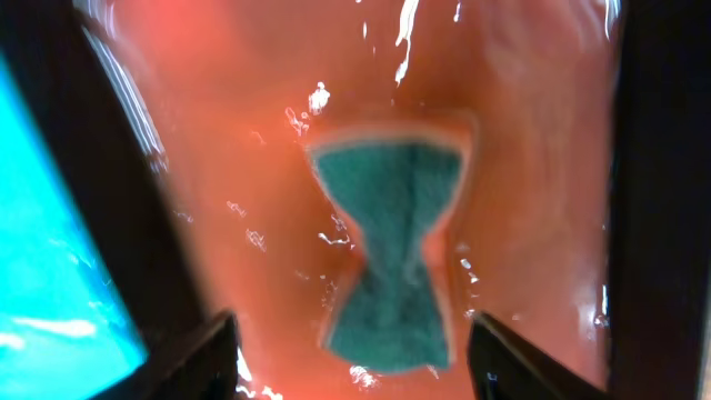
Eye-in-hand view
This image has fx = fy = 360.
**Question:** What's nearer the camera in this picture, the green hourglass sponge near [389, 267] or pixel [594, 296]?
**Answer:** The green hourglass sponge near [389, 267] is closer.

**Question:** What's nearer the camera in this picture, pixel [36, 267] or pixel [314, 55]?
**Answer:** Pixel [314, 55] is closer.

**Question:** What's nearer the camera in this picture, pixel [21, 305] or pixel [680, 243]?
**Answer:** Pixel [680, 243] is closer.

